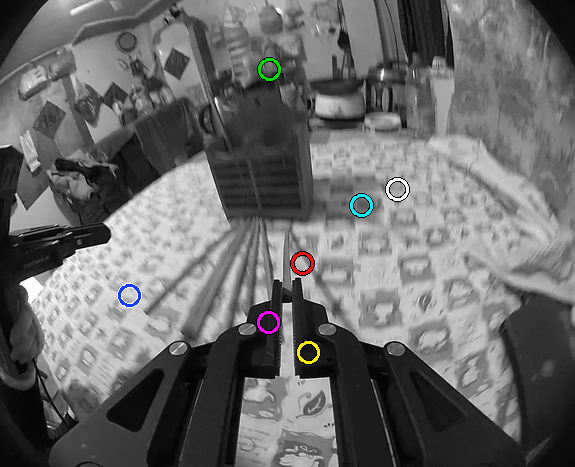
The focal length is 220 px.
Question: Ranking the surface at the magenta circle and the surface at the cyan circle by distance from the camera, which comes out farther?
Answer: The surface at the cyan circle.

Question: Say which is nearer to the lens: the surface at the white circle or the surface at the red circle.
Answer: The surface at the red circle.

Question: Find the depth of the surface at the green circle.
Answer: 172.0 centimeters.

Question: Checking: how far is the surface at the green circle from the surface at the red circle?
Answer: 216.4 centimeters.

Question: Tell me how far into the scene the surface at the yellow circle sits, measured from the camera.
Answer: 6.8 centimeters.

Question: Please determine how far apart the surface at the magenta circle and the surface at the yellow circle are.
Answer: 2.2 centimeters.

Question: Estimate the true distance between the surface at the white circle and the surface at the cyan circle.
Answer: 8.9 centimeters.

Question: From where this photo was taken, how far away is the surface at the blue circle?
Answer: 25.3 centimeters.

